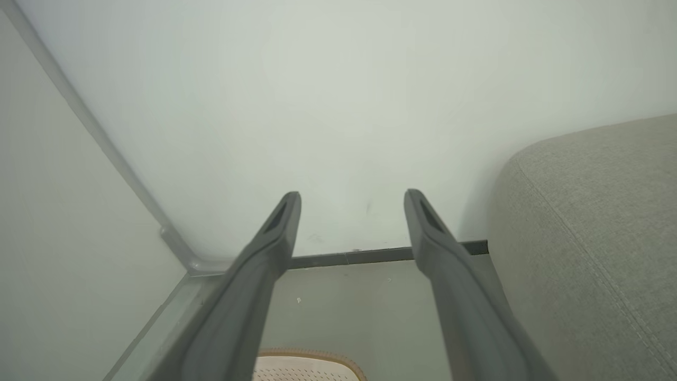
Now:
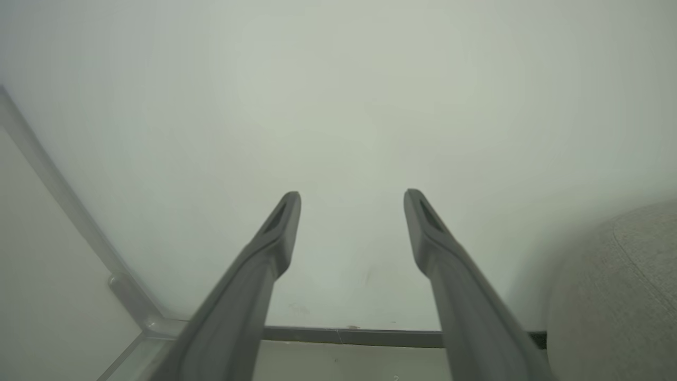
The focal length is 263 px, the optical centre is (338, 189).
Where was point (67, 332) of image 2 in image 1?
[135, 270]
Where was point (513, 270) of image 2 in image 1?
[466, 193]
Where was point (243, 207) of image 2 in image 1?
[273, 162]
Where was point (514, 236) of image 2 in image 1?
[465, 168]
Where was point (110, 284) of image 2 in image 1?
[161, 235]
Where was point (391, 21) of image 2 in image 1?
[379, 26]
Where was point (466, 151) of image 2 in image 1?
[430, 111]
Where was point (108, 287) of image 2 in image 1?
[159, 237]
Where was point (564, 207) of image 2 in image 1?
[495, 145]
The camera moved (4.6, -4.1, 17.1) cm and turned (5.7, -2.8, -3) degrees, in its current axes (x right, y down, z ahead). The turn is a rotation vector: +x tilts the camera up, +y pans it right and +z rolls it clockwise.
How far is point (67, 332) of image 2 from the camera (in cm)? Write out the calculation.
Match in image 1: (135, 270)
Lens distortion: too large to triangulate
Depth by eye ~ 51.1 cm
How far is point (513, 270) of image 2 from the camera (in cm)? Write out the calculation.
Match in image 1: (466, 193)
Lens distortion: small
With the camera's turn undone = (466, 193) rotated by (-5.7, 2.8, 3) degrees = (482, 227)
Parallax in y = 227 - 270 = -43 px
Pixels from centre = 227 - 189 = 38 px
Depth = (focal length * move down - pixels from centre * move ahead) / parallax = (263 * (-4.1) - 38 * 17.1) / (-43) = (-1078.3 - 649.8) / (-43) = -1728.1 / (-43) = 40.2 cm
